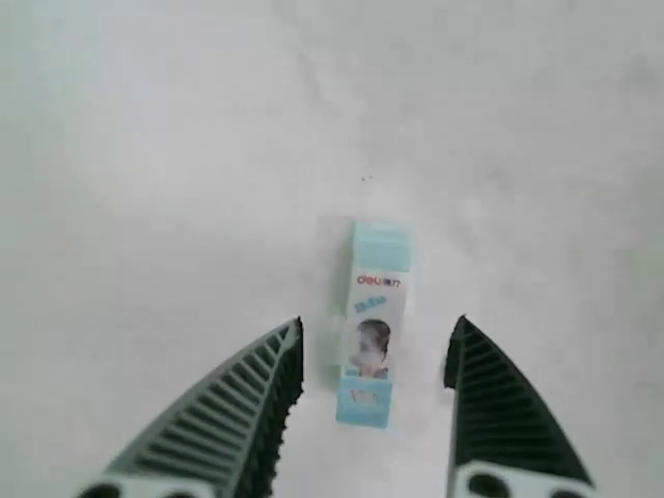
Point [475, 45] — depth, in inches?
Point [475, 45] sits about 4.7 inches away.

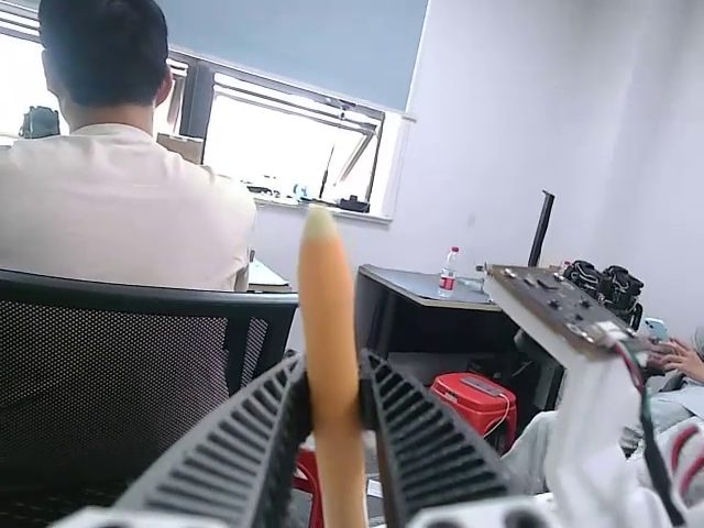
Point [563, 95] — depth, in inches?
Point [563, 95] sits about 116.1 inches away.

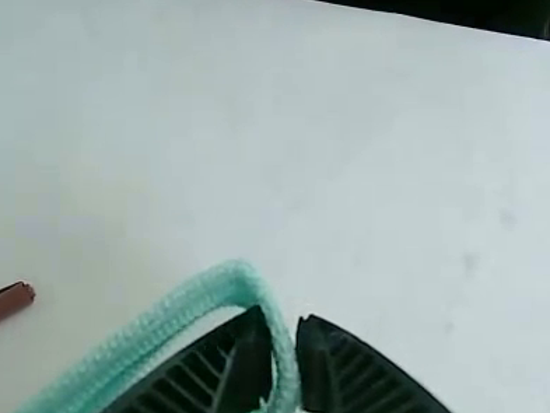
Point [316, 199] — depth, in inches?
Point [316, 199] sits about 13.5 inches away.

